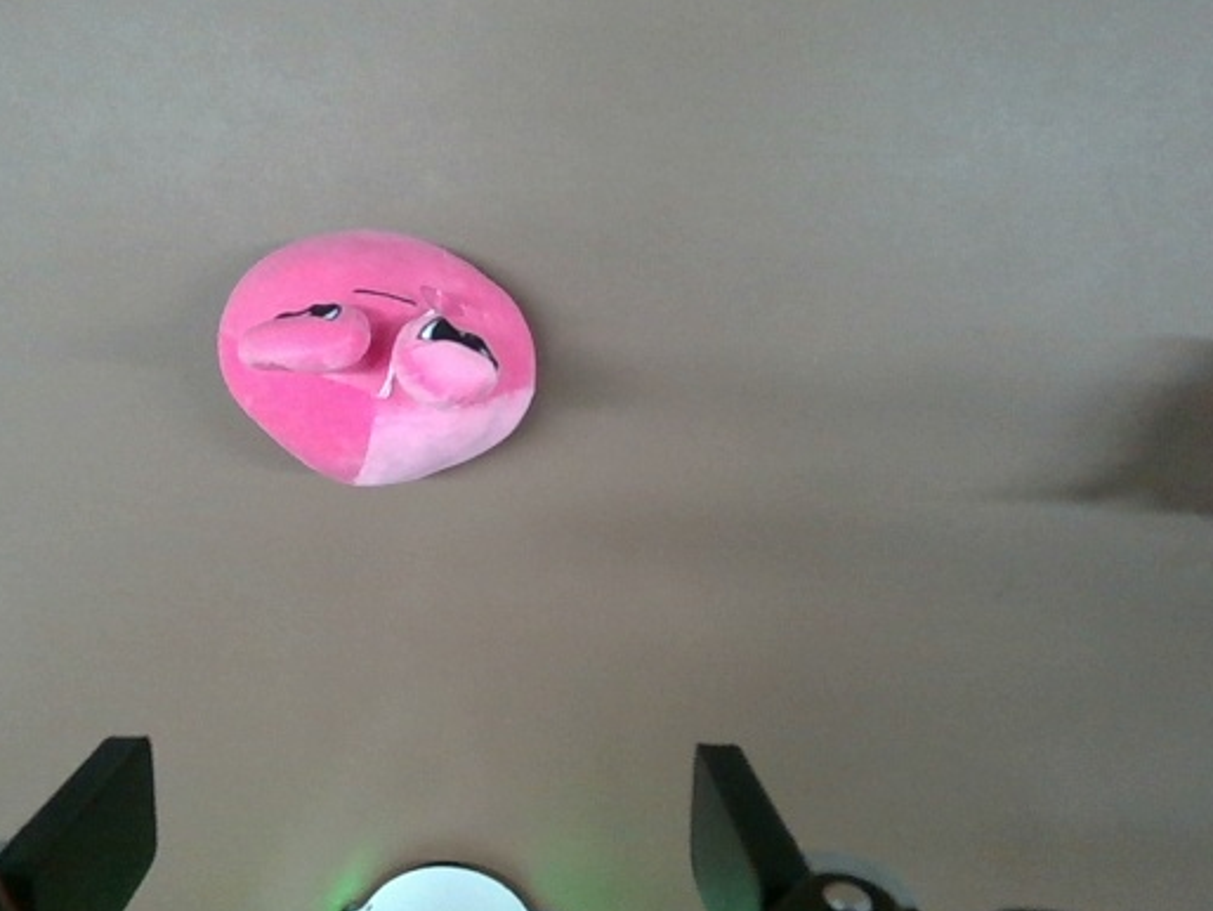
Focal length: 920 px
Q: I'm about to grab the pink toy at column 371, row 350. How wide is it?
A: 160 mm.
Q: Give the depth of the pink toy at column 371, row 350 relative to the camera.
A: 453 mm.
